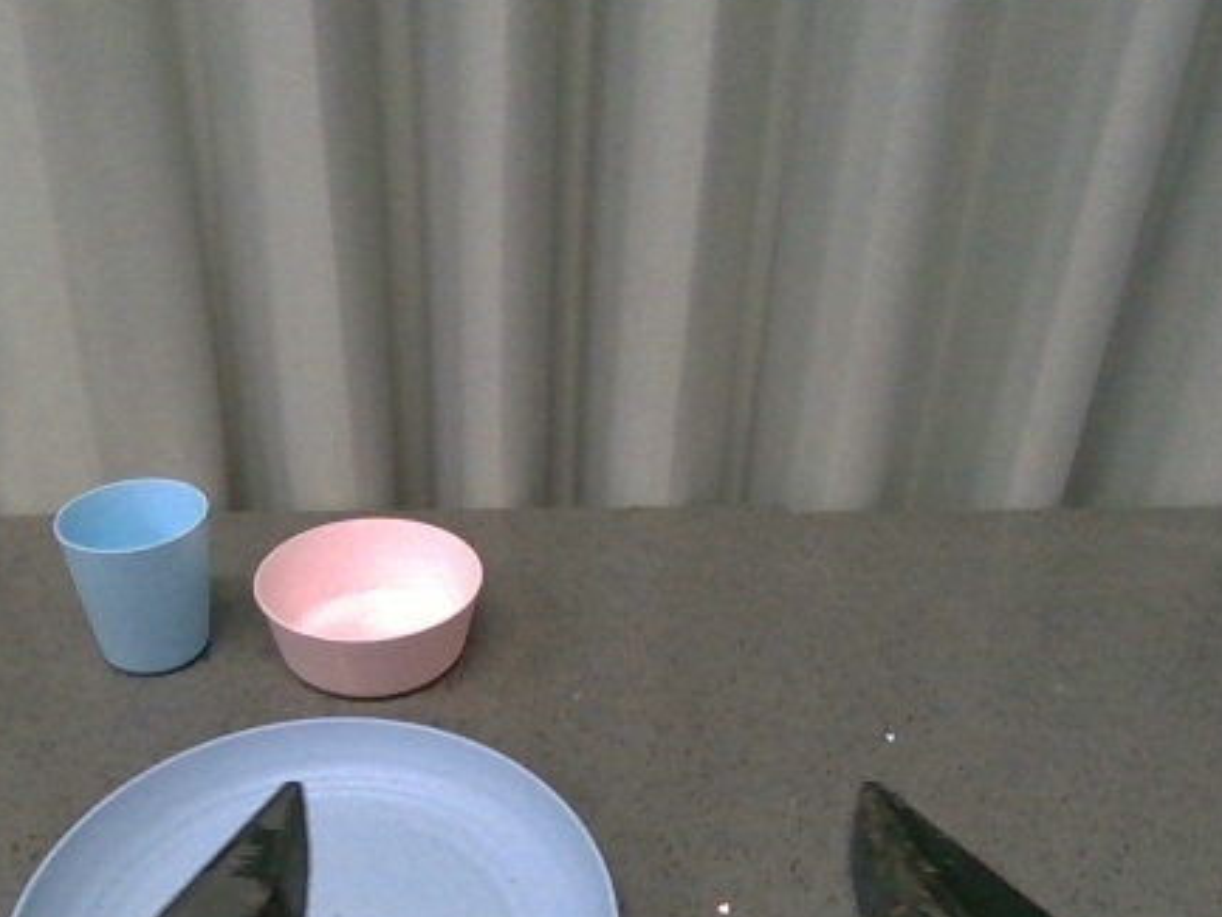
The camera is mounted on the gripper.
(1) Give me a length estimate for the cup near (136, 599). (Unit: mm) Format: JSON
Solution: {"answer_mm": 105}
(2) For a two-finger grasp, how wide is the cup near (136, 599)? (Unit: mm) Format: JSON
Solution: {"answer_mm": 66}
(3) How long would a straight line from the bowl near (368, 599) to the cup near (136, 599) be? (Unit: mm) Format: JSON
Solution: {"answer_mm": 136}
